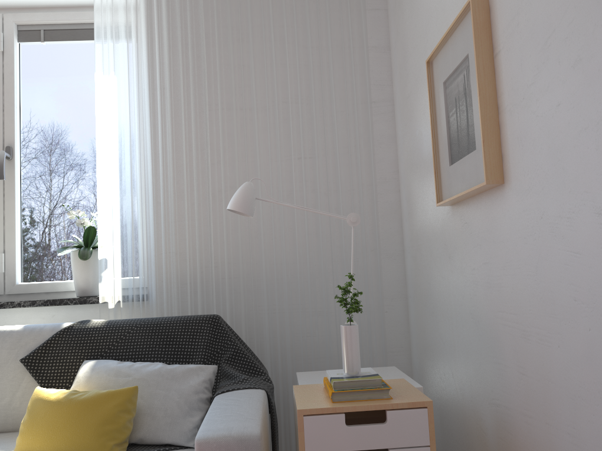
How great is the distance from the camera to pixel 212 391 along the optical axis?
1.95 m

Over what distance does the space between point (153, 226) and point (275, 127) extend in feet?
2.36

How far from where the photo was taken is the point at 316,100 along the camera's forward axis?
248 cm

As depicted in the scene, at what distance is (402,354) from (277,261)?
0.73 meters

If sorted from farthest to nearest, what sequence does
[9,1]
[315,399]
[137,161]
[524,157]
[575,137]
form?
1. [9,1]
2. [137,161]
3. [315,399]
4. [524,157]
5. [575,137]

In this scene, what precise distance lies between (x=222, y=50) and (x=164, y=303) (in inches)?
46.9

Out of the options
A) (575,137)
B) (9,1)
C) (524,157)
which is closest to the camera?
(575,137)

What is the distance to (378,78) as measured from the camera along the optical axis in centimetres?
257

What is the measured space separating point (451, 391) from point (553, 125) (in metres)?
1.11

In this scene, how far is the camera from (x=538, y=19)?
1.19 m

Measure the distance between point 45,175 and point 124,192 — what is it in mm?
614

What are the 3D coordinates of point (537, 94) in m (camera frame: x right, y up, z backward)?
(0.54, 0.30, -1.21)

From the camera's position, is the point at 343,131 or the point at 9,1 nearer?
the point at 343,131

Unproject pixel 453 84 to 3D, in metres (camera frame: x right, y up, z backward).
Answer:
(0.47, 0.43, -1.62)

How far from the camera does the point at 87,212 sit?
268cm

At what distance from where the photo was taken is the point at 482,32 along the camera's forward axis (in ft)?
4.71

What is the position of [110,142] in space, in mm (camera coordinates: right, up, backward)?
(-866, 378, -2388)

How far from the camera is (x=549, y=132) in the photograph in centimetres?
116

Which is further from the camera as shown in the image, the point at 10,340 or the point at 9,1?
the point at 9,1

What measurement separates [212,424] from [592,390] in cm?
90

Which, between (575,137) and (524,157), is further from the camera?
(524,157)

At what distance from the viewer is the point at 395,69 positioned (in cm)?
251

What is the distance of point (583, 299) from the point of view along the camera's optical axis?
1.06 meters
